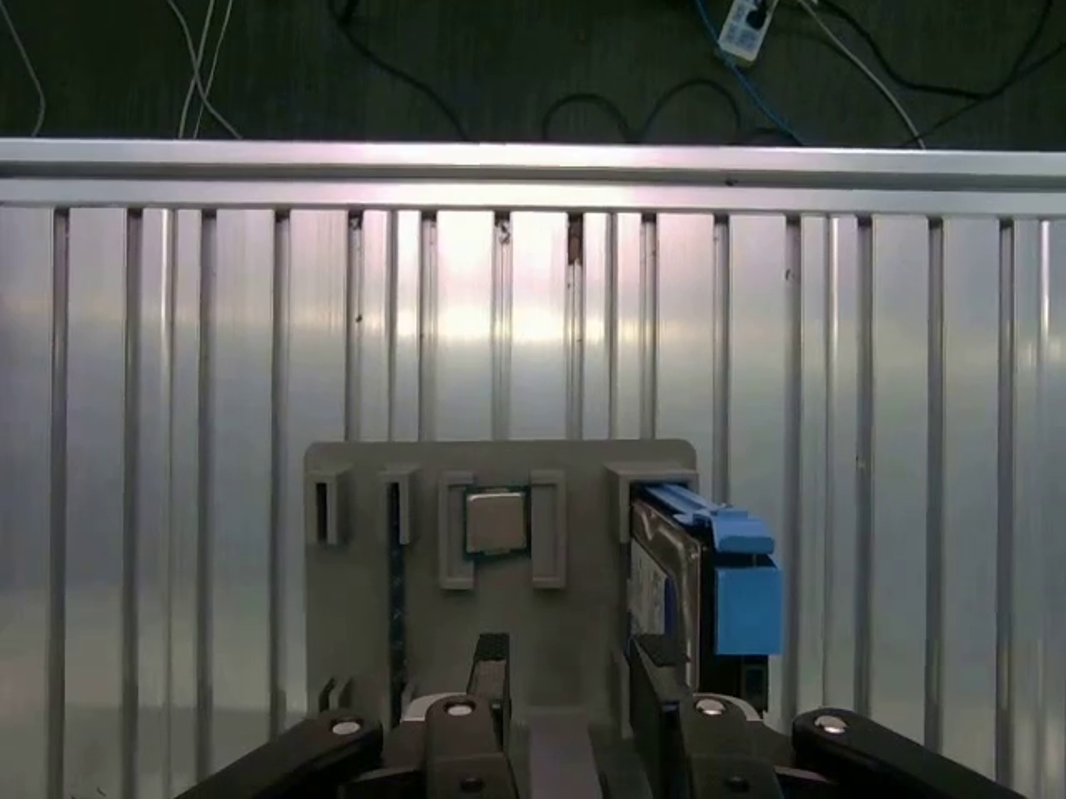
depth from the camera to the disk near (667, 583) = 24.1 centimetres
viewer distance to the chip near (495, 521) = 34.0 centimetres
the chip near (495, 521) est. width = 3.1 centimetres
